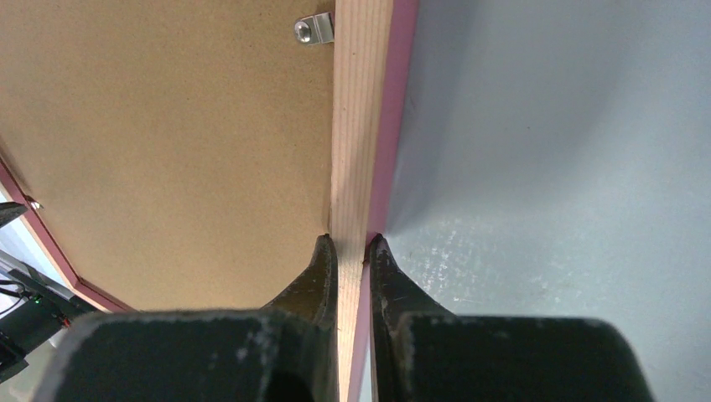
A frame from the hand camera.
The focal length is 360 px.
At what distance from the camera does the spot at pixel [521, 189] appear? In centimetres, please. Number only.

11.3

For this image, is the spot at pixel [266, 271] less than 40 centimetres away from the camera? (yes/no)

yes

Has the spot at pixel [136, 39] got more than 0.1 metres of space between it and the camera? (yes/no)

yes

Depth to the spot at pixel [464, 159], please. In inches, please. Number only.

4.6

